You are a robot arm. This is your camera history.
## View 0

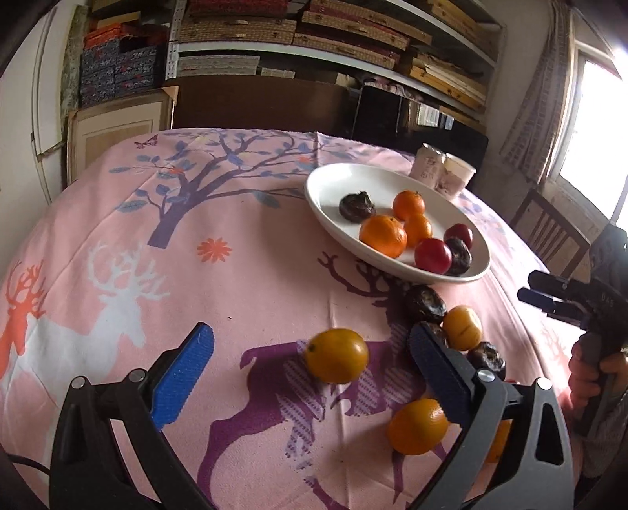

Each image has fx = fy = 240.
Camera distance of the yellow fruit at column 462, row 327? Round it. 16 cm
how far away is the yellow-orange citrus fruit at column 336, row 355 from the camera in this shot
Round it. 13 cm
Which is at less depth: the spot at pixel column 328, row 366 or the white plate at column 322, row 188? the spot at pixel column 328, row 366
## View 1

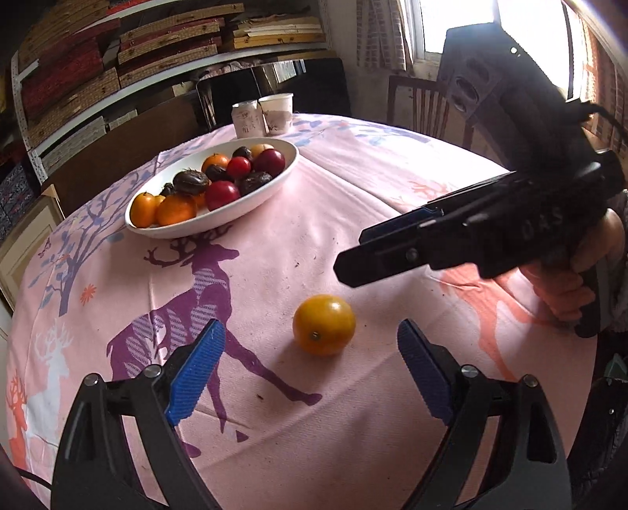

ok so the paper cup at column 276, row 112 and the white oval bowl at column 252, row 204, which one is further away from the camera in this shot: the paper cup
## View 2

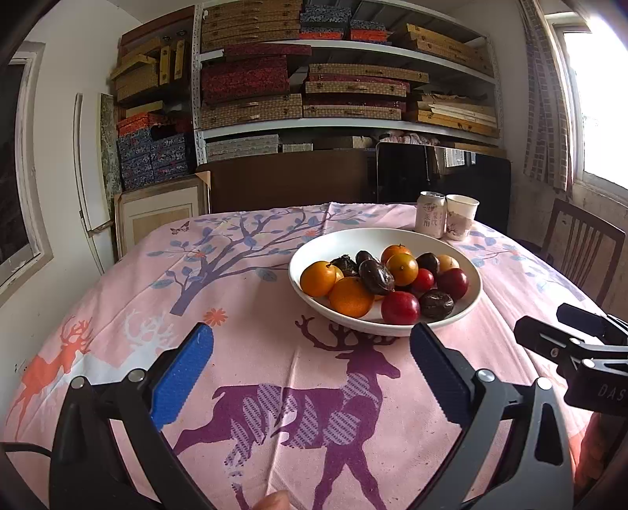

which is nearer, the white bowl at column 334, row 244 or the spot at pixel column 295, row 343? the spot at pixel column 295, row 343
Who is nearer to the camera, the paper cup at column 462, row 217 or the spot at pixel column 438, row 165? the paper cup at column 462, row 217
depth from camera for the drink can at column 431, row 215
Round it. 43 cm
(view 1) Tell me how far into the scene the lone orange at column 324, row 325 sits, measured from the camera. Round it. 12 cm
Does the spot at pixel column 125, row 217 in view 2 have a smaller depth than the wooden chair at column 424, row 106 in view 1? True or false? false
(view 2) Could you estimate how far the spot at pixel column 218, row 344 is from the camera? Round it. 23 cm
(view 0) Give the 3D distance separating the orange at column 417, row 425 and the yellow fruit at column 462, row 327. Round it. 9 cm
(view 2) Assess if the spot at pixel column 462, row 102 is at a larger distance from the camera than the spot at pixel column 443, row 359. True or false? true
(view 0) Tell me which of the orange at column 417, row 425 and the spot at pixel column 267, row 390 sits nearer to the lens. the orange at column 417, row 425
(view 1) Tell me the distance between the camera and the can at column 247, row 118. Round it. 42 cm
